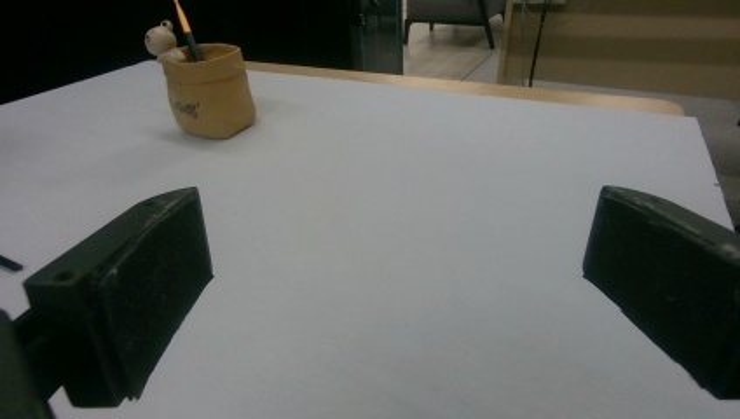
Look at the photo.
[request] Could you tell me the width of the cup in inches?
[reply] 3.2 inches
